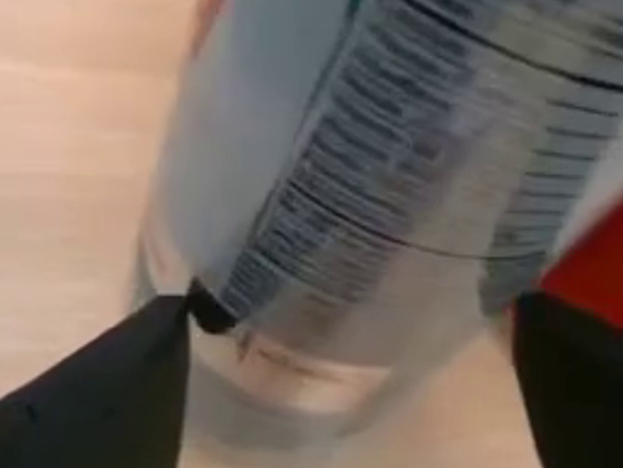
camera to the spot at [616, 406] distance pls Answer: roughly 8 cm
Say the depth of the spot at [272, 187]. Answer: roughly 9 cm
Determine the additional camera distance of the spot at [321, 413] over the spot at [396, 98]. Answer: roughly 5 cm
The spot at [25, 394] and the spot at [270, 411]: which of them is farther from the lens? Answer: the spot at [270, 411]
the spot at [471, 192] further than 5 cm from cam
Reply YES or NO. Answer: YES
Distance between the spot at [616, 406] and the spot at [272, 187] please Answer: roughly 4 cm
